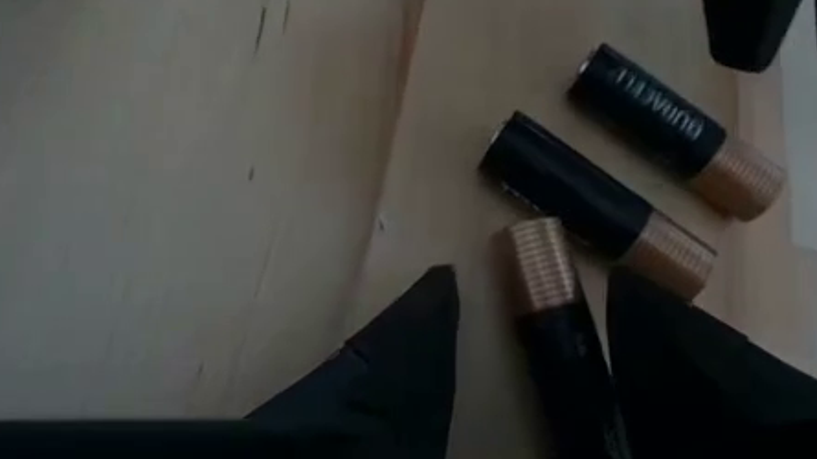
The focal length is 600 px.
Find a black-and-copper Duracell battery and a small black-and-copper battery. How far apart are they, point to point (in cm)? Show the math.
Black-and-copper Duracell battery: pixel (733, 175), depth ~ 12.5 cm
Small black-and-copper battery: pixel (533, 162), depth ~ 11.3 cm
Difference in the image plane ~ 4.3 cm
Depth difference = 12.5 - 11.3 = 1.2 cm
Straight-line distance = sqrt(difference in the image plane**2 + depth difference**2) = sqrt(4.3**2 + 1.2**2) = 4.5 cm
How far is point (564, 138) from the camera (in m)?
0.13
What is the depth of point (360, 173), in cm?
11.5
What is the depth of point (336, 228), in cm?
11.0
